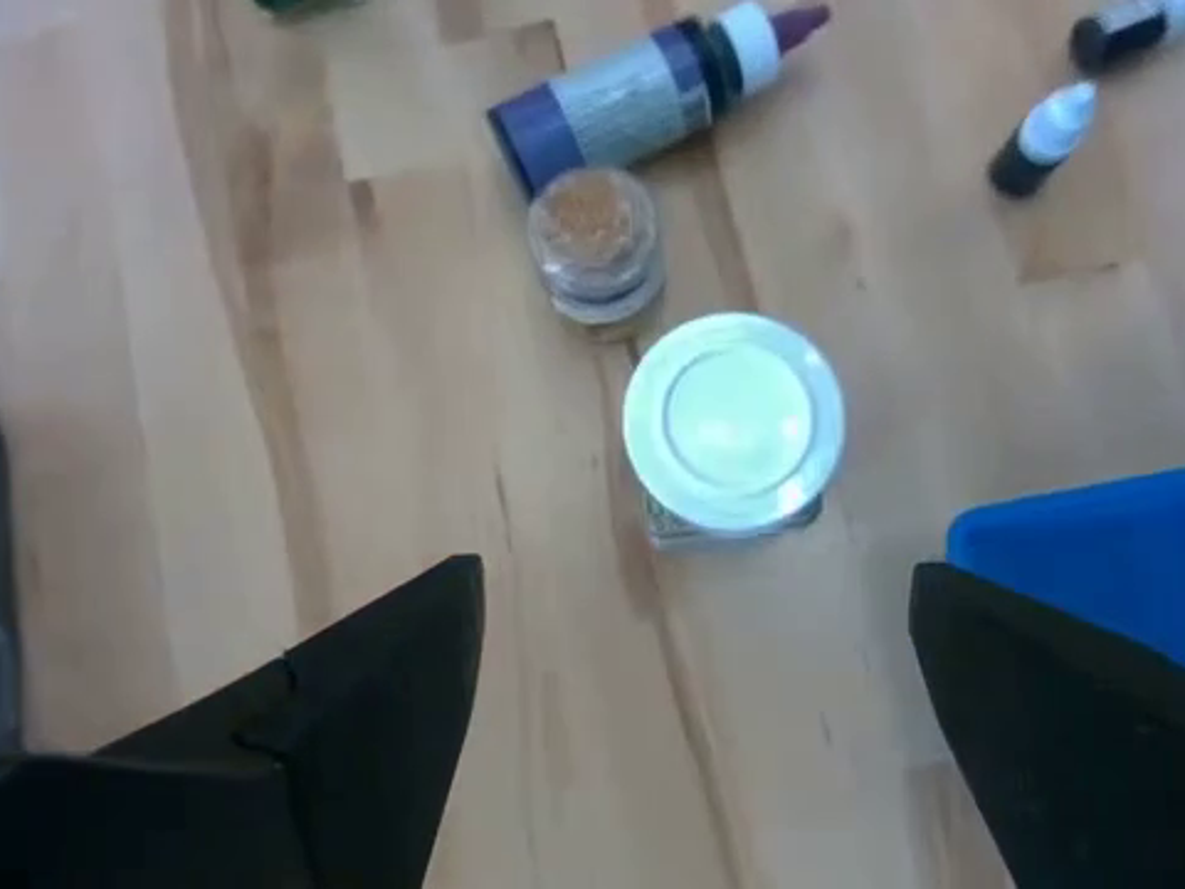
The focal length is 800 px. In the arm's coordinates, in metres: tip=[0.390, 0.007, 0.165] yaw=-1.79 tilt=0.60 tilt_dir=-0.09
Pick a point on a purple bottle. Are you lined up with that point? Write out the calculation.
Purple bottle: at (645, 102)
Where the gripper would land if lowered straight down: (704, 628)
Gap right in the picture ≈ -0.015 m
Gap up in the picture ≈ 0.162 m
Picture right, in the arm's axes = (cos(yaw), sin(yaw)) = (cos(-1.79), sin(-1.79)) = (-0.217, -0.976)
Picture up, in the arm's axes = (-sin(yaw), cos(yaw)) = (0.976, -0.217)
Move = gap right * picture right + gap up * picture up = -0.015 * (-0.217, -0.976) + 0.162 * (0.976, -0.217) = (0.161, -0.021) m
Target = tip + move = (0.390, 0.007) + (0.161, -0.021) = (0.551, -0.014) m
Distance to move = sqrt(0.161^2 + (-0.021)^2) = 0.162 m
Lined up (within 0.02 m)? 0.162 >= 0.02, so no
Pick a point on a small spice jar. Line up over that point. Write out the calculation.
Small spice jar: at (591, 235)
Where the gripper would land if lowered straight down: (704, 628)
Gap right in the picture ≈ -0.028 m
Gap up in the picture ≈ 0.103 m
Picture right, in the arm's axes = (cos(yaw), sin(yaw)) = (cos(-1.79), sin(-1.79)) = (-0.217, -0.976)
Picture up, in the arm's axes = (-sin(yaw), cos(yaw)) = (0.976, -0.217)
Move = gap right * picture right + gap up * picture up = -0.028 * (-0.217, -0.976) + 0.103 * (0.976, -0.217) = (0.107, 0.005) m
Target = tip + move = (0.390, 0.007) + (0.107, 0.005) = (0.497, 0.012) m
Distance to move = sqrt(0.107^2 + 0.005^2) = 0.107 m
Already lined up (within 0.02 m)? 0.107 >= 0.02, so no
